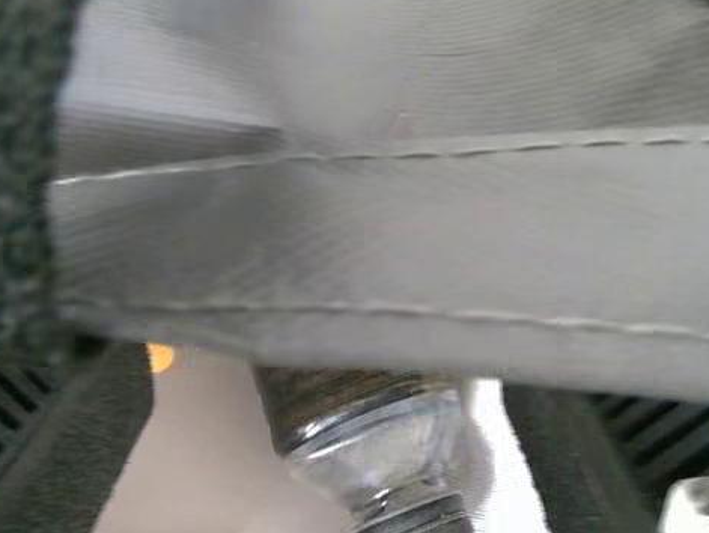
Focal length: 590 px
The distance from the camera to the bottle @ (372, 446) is 18.5 cm.
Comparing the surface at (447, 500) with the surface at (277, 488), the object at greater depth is the surface at (277, 488).
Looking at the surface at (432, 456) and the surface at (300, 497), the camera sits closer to the surface at (432, 456).
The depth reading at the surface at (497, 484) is 21.3 cm.
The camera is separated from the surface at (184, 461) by 23.6 cm.
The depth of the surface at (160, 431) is 24.1 cm.
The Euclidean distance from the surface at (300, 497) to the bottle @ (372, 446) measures 6.1 cm.
